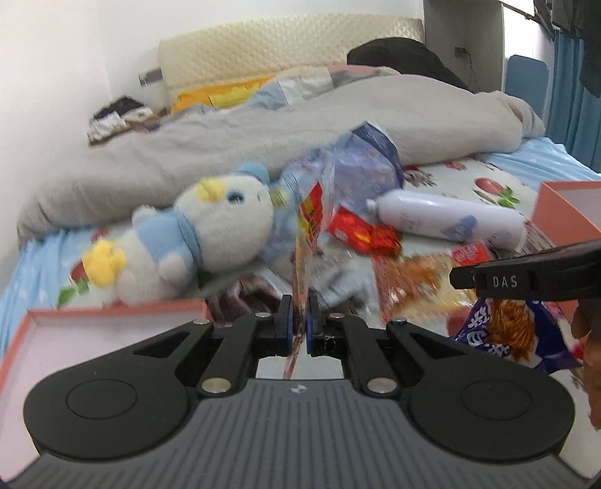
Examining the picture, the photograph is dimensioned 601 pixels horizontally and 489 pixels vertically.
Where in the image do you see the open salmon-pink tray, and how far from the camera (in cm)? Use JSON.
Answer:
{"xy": [112, 316], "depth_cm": 27.0}

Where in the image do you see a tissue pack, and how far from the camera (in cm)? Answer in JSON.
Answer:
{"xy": [360, 169], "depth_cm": 38.1}

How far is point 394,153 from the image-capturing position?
15.35 inches

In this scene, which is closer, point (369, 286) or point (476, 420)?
point (476, 420)

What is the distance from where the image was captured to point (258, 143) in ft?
1.676

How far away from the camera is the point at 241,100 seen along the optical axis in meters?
1.303

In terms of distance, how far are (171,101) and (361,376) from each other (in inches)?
77.19

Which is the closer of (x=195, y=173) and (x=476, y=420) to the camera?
(x=476, y=420)

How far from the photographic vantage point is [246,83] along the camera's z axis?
4.841 ft

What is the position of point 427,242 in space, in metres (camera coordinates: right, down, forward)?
(0.176, 0.009, 0.361)

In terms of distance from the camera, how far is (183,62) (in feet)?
4.710

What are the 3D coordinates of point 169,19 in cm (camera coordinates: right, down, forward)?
(-87.2, -144.3, 130.8)

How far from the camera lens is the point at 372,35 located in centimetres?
148.8

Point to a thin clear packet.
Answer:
(308, 225)

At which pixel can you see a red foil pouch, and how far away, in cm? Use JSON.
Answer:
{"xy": [360, 233], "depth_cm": 35.9}

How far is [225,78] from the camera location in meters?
1.532

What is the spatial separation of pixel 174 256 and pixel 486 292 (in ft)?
0.901

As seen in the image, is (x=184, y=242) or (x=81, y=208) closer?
(x=184, y=242)

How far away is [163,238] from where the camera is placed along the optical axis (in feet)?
0.923

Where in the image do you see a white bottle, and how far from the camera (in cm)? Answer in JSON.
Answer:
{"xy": [450, 222], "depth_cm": 33.2}

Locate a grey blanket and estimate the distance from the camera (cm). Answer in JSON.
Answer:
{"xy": [262, 143], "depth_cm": 50.9}

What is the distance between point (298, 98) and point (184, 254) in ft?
2.431

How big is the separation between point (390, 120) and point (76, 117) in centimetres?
165.0
